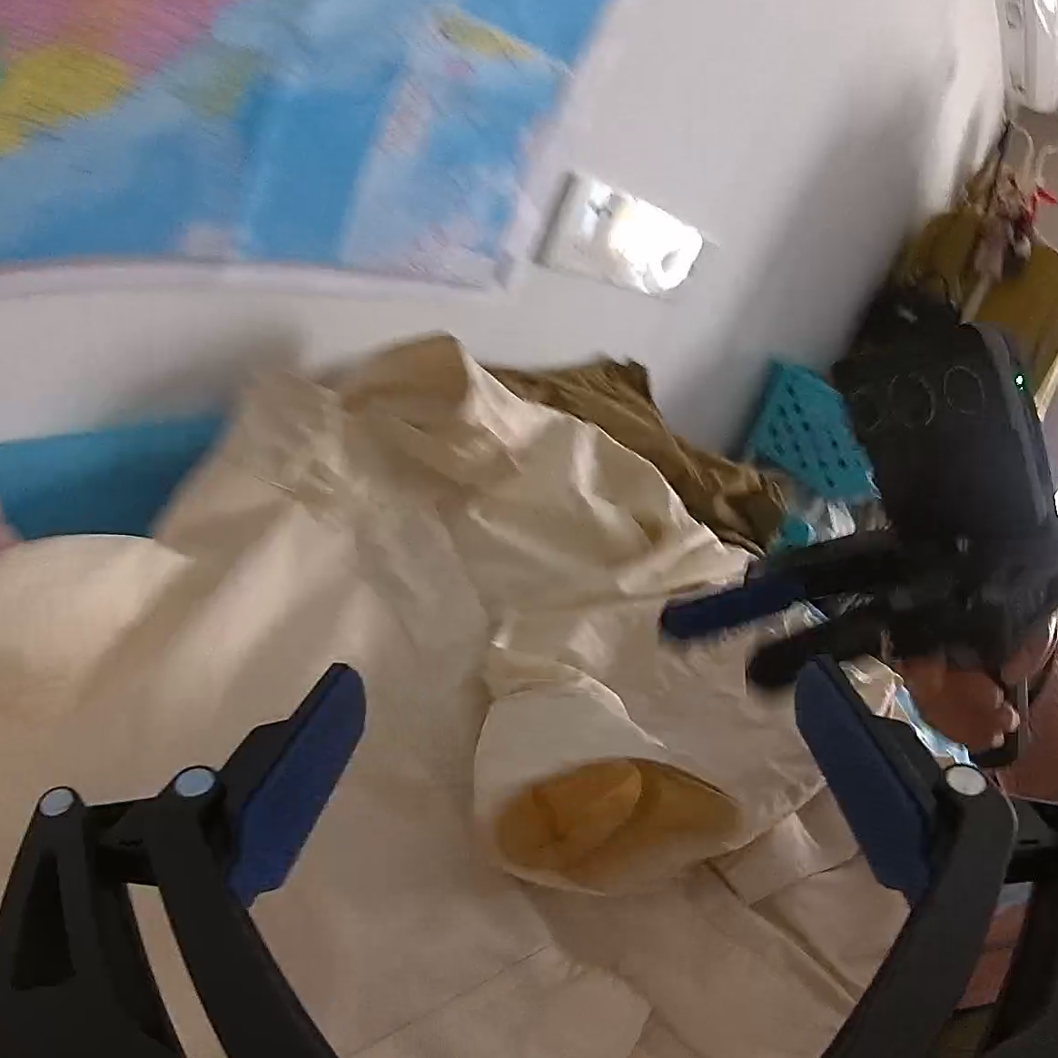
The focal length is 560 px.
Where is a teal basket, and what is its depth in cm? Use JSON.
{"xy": [800, 437], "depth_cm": 89.7}
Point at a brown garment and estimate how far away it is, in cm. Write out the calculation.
Location: (739, 502)
Endpoints: (564, 369), (781, 523)
Span in the image = sqrt((781 - 564)**2 + (523 - 369)**2) = 266 px
Physical span ~ 26.6 cm
Distance = focal length * physical span / span in the image = 560 * 26.6 / 266 = 56.0 cm
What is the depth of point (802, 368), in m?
0.969
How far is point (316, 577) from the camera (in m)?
0.275
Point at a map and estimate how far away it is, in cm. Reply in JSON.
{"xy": [326, 75], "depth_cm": 22.2}
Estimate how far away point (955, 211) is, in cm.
89.2
